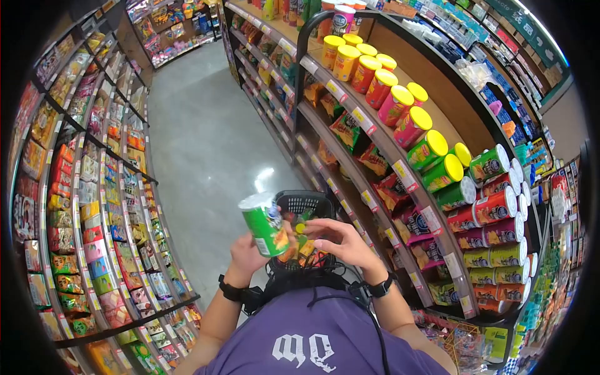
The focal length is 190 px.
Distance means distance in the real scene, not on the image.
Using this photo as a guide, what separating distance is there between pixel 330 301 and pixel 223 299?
0.819 ft

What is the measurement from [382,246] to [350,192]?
1.205 ft

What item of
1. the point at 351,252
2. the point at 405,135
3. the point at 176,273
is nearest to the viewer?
the point at 351,252

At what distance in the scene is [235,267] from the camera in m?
0.382

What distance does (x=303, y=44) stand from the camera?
1.892ft

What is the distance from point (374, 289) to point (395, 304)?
0.224 ft

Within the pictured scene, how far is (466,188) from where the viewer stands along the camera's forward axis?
351mm

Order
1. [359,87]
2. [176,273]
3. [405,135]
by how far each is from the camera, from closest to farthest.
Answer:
[405,135] → [359,87] → [176,273]

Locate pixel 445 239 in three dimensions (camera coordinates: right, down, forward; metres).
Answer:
(0.430, 0.152, 0.437)

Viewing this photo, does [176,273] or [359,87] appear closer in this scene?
[359,87]

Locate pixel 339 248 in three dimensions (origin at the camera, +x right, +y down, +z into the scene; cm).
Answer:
(7.7, 12.0, 36.6)

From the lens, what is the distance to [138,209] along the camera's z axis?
1.186 meters

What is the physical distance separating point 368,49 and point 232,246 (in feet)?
2.300

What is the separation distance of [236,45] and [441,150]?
6.803ft

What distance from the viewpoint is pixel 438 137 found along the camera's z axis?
14.96 inches

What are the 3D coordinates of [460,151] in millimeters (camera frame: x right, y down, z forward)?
(434, -98, 380)

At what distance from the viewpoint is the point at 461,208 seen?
1.268 feet

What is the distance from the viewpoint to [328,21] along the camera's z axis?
0.543 m

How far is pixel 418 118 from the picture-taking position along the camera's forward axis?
15.53 inches

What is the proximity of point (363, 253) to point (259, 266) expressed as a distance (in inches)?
9.26

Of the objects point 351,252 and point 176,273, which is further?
point 176,273

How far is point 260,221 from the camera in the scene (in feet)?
1.075
